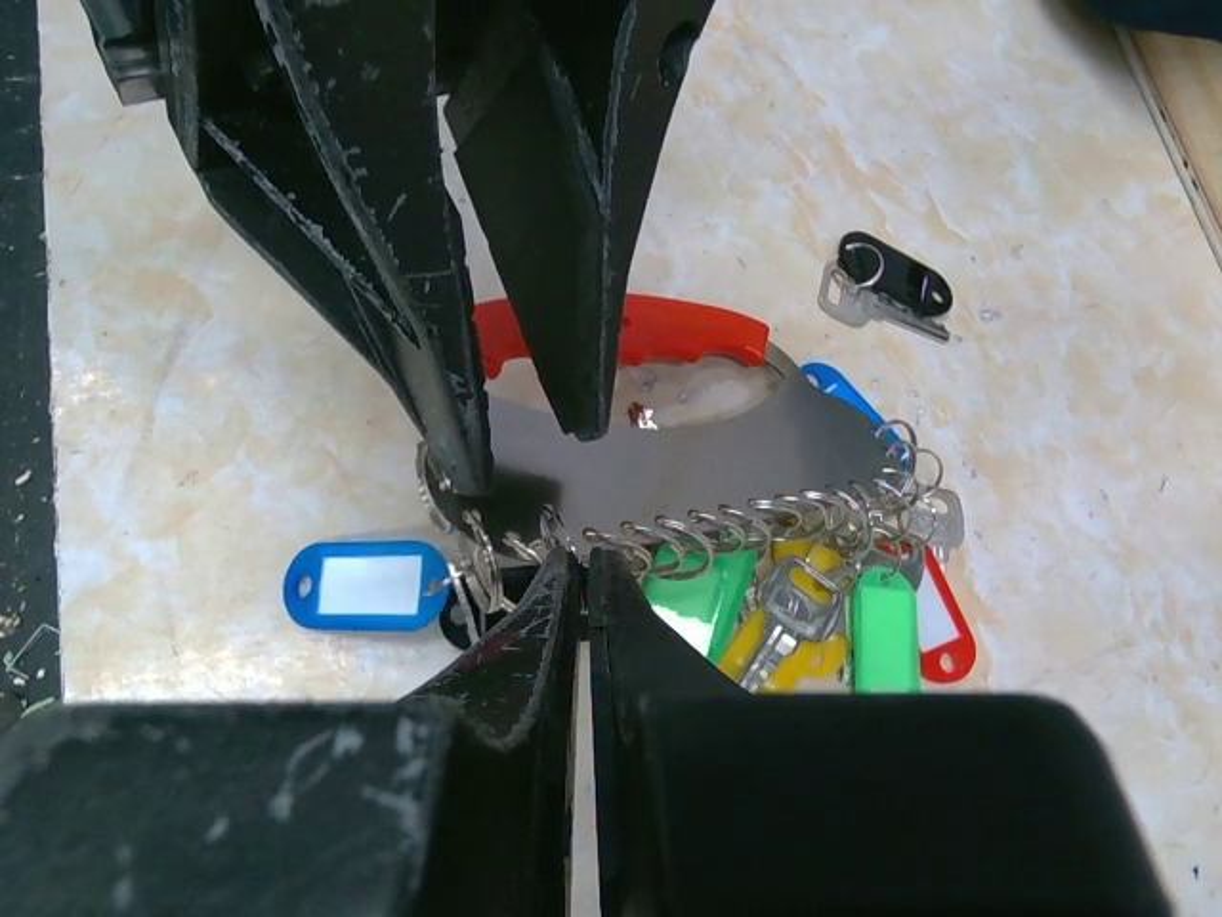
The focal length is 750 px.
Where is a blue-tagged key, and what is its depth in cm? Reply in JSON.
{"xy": [340, 583], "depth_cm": 18.8}
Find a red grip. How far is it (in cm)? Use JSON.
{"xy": [663, 329], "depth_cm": 23.8}
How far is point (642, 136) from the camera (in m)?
0.120
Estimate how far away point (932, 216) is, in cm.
29.5
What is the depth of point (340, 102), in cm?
8.8
